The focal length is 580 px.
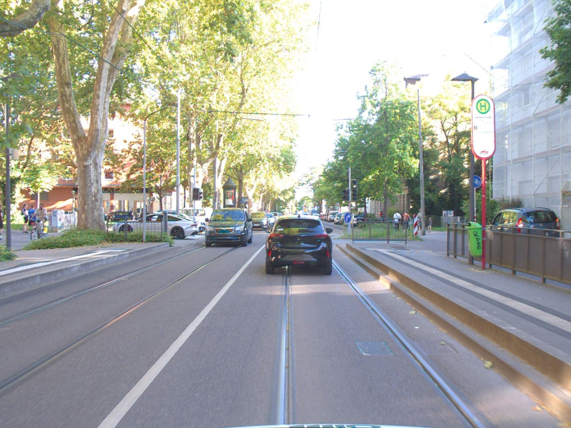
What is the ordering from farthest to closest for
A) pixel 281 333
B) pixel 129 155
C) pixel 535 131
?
pixel 129 155 > pixel 535 131 > pixel 281 333

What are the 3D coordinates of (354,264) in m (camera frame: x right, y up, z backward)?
(2.03, -1.42, -16.73)

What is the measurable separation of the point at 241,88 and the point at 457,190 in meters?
25.5

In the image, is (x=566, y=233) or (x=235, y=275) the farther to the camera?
(x=235, y=275)

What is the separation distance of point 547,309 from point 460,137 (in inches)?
2162

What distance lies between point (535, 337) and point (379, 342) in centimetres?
194

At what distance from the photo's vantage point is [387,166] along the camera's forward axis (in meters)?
47.4

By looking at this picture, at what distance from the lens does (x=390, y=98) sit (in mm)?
50157

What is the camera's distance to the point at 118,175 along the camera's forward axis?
67657mm

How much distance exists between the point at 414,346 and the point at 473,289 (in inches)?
109

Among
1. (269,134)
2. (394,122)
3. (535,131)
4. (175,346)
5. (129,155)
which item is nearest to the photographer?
(175,346)

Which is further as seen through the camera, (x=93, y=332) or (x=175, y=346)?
(x=93, y=332)

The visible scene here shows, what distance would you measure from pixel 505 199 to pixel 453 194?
26.8 meters

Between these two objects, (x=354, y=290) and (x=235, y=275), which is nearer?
(x=354, y=290)

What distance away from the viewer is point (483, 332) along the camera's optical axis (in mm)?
6599

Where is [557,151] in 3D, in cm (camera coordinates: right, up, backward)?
(1311, 289, -2730)

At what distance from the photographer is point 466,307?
739 cm

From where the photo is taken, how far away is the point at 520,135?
1346 inches

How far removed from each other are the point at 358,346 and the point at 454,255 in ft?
36.6

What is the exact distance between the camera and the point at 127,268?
16014mm

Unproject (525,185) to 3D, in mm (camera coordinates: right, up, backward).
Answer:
(13153, 1498, -31170)

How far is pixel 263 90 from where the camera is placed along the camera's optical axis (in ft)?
166

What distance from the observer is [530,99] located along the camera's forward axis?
30346 mm
